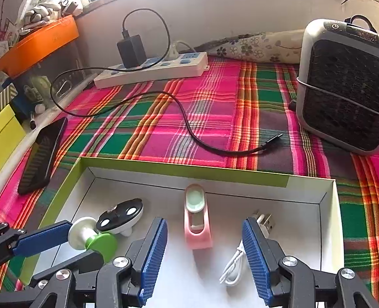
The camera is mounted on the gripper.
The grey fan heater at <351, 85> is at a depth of 13.6 cm.
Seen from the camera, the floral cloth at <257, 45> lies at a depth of 34.3 cm.
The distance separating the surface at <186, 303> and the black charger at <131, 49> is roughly 42.5 cm.
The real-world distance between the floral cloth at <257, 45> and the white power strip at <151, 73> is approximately 21.5 cm.
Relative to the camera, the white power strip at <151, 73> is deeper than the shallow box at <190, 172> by 21.2 cm.
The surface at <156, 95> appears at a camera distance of 33.1 cm.
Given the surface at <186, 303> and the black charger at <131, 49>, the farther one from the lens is the black charger at <131, 49>.
